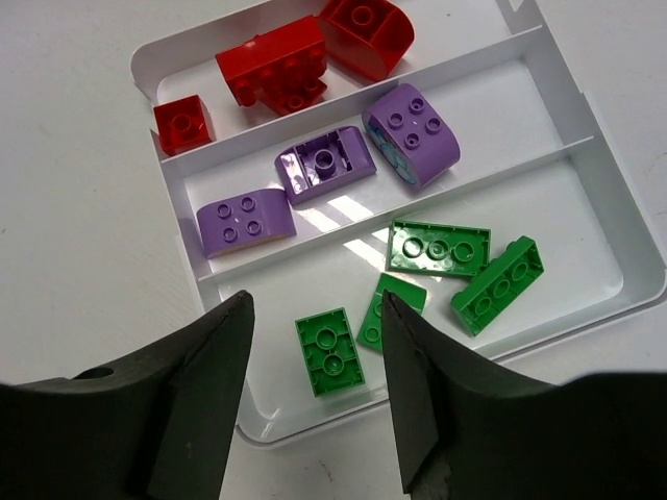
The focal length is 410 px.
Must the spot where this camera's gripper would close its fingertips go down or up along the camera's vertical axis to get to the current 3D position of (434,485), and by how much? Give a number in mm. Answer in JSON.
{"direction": "down", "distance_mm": 28}

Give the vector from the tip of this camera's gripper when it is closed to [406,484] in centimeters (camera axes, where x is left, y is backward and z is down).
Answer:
(-2.4, 4.9, 4.0)

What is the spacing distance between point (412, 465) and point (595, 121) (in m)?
0.24

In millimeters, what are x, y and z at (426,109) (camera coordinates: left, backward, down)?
(-57, -248, -89)

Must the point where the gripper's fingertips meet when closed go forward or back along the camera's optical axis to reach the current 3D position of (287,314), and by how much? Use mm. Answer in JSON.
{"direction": "forward", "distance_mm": 126}

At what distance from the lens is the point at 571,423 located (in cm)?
3.9

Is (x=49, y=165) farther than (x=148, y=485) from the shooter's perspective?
Yes

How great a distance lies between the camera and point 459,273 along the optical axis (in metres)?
0.26

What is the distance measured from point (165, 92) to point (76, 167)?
85 millimetres

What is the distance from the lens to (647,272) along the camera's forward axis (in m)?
0.25

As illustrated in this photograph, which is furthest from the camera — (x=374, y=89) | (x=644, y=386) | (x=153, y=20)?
(x=153, y=20)

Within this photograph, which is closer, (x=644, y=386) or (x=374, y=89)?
(x=644, y=386)

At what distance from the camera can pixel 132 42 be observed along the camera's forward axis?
1.008 ft

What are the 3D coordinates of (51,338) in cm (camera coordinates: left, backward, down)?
(19.8, -28.3, 5.7)

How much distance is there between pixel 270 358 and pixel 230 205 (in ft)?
0.34

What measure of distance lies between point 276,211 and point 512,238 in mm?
159

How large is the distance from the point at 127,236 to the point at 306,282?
134 mm

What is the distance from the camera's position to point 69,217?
0.29 metres

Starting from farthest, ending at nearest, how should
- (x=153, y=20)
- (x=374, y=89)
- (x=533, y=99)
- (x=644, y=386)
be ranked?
(x=153, y=20), (x=533, y=99), (x=374, y=89), (x=644, y=386)

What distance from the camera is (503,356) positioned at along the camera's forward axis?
9.30 inches

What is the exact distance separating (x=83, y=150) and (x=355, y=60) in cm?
20.8

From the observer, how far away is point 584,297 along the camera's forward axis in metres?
0.27

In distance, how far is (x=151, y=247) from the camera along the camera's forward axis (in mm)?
288

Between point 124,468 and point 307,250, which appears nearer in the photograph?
point 124,468

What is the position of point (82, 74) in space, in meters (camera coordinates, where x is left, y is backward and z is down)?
(0.190, -0.306, -0.138)

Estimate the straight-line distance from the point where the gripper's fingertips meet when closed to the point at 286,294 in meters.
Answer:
0.13

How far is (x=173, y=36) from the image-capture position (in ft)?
0.88
